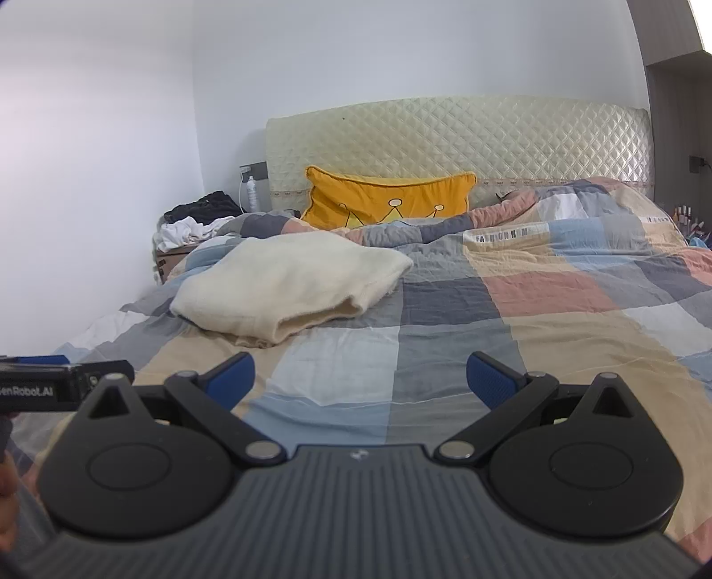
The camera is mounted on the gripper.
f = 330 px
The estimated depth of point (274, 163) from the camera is 127 cm.
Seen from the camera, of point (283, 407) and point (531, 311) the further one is point (531, 311).
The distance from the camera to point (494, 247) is 74 cm.
